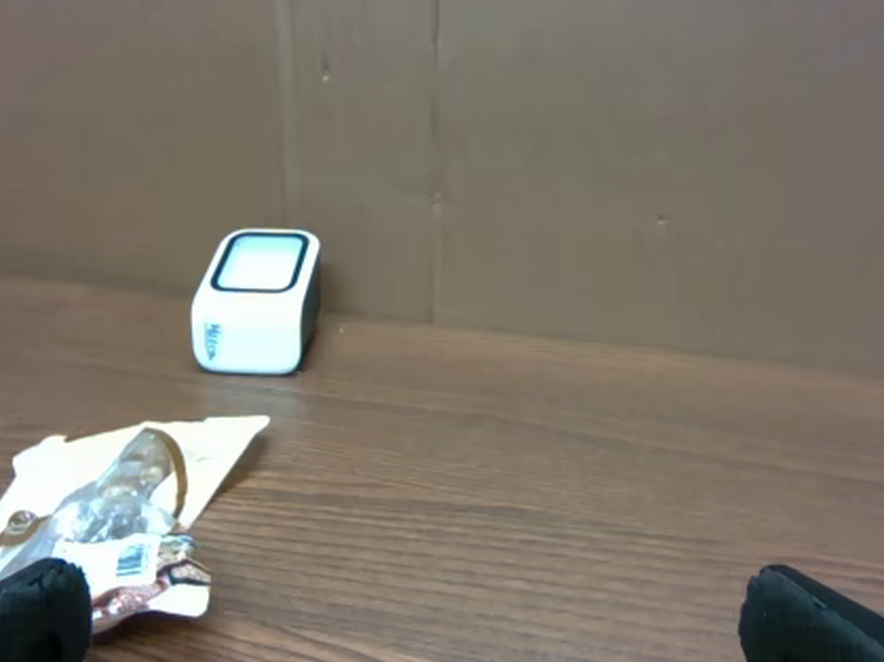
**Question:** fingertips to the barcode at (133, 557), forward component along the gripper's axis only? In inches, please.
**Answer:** Approximately 6.7 in.

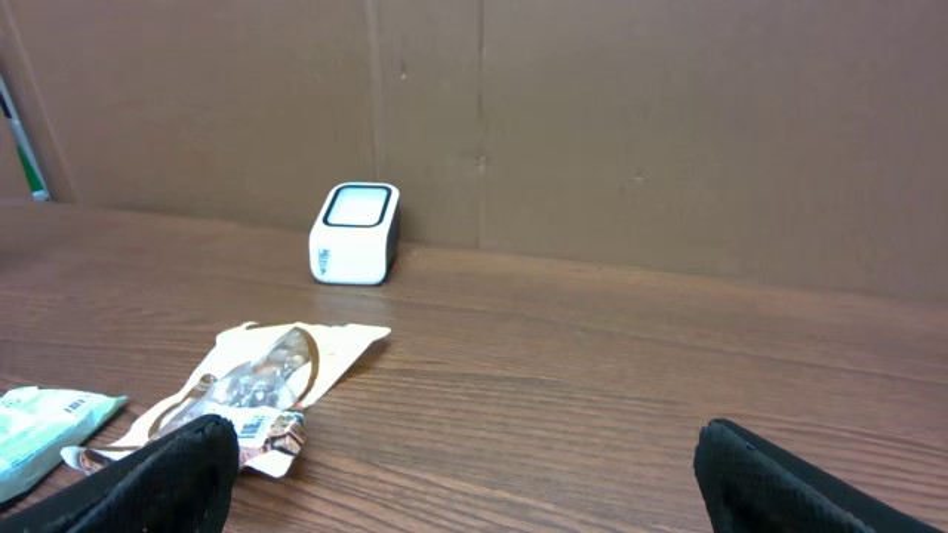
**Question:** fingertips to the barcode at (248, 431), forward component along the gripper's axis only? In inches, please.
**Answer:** Approximately 6.2 in.

